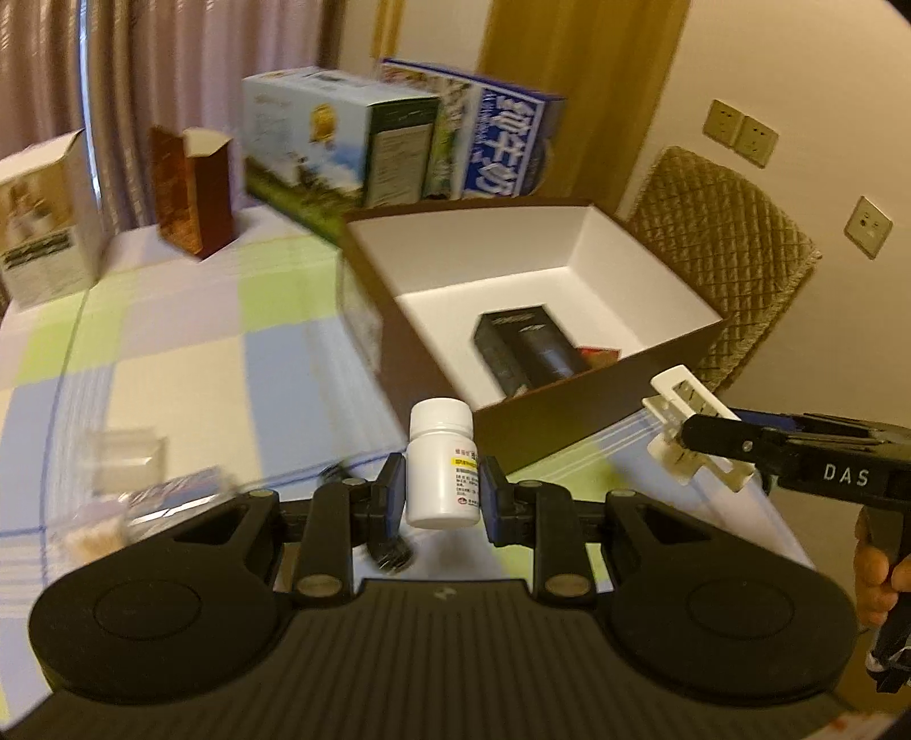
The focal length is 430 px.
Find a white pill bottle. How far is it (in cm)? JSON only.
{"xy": [441, 456], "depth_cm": 14.4}
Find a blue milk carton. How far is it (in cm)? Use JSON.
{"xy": [495, 132], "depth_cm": 53.0}
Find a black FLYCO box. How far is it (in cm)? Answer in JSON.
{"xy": [523, 345], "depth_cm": 39.7}
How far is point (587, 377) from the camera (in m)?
0.278
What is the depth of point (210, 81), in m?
0.912
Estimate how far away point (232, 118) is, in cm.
103.2
